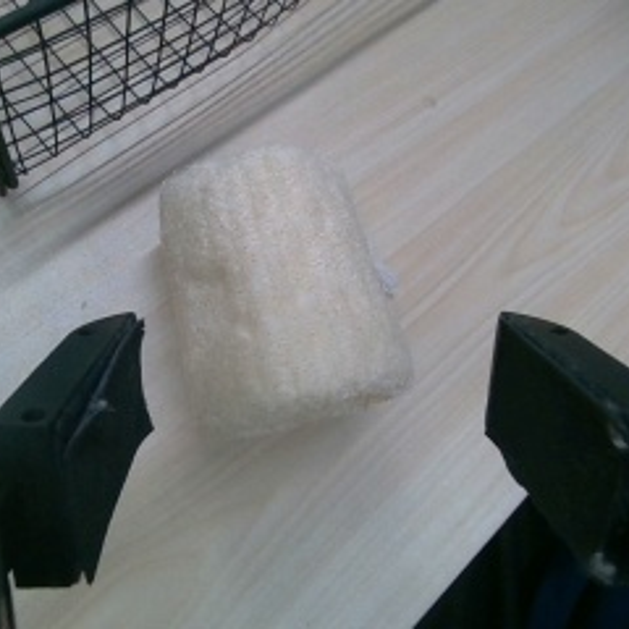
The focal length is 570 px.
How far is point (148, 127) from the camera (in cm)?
21.4
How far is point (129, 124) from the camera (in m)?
0.21
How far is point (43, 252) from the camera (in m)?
0.20
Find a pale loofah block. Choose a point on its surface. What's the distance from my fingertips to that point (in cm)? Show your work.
Where the fingertips would meet: at (310, 352), depth ~ 11.4 cm
Pale loofah block: at (294, 352), depth ~ 14.3 cm
Ahead = object depth - fingertip depth = 14.3 - 11.4 = 2.9 cm
Right of the fingertips ~ -0.2 cm
Down from the fingertips ~ 0.2 cm
Straight-line distance = sqrt(ahead**2 + right**2 + down**2) = sqrt(2.9**2 + (-0.2)**2 + 0.2**2) = 2.9 cm
